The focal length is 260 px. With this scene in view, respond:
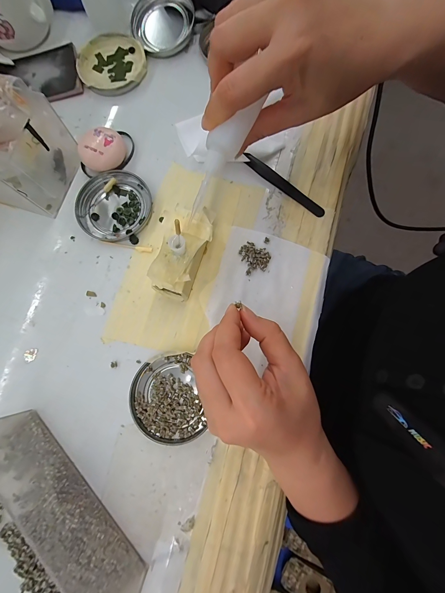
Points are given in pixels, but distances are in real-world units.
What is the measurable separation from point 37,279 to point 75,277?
4.0 centimetres

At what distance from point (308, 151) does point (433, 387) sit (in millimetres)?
248

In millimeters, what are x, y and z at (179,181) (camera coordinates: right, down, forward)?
(-47, -126, 288)

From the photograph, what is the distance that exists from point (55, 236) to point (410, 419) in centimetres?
35.7

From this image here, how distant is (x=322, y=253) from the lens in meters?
0.267

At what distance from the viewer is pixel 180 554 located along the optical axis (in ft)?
0.736

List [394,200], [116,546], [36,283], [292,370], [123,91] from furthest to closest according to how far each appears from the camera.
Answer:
1. [394,200]
2. [123,91]
3. [36,283]
4. [116,546]
5. [292,370]

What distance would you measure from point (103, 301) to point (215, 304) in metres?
0.114

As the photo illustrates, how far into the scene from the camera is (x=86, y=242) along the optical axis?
0.277 m

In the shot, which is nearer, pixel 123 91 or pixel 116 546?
pixel 116 546

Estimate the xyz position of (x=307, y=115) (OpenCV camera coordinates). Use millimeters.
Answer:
(63, -134, 193)

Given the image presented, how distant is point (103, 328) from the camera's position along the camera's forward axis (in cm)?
26.1

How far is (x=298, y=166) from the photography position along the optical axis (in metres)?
0.285

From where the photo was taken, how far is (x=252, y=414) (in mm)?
148

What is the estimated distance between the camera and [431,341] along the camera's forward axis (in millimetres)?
197

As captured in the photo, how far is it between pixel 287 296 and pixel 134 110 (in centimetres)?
28.3

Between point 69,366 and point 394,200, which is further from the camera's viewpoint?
point 394,200

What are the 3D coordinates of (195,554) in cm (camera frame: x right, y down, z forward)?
(-2.3, 21.9, 22.2)

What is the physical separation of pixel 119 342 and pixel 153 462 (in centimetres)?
11.4

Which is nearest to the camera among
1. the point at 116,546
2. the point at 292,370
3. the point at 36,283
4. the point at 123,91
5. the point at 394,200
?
the point at 292,370

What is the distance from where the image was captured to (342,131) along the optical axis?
0.284 m

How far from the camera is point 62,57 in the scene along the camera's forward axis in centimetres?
31.5

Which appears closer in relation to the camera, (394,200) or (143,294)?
(143,294)
